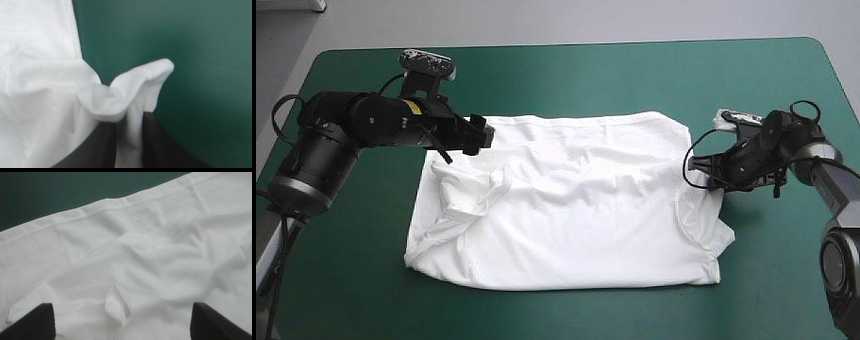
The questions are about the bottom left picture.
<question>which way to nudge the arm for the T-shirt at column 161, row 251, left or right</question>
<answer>right</answer>
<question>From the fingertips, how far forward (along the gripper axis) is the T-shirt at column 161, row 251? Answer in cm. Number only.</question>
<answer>24.5</answer>
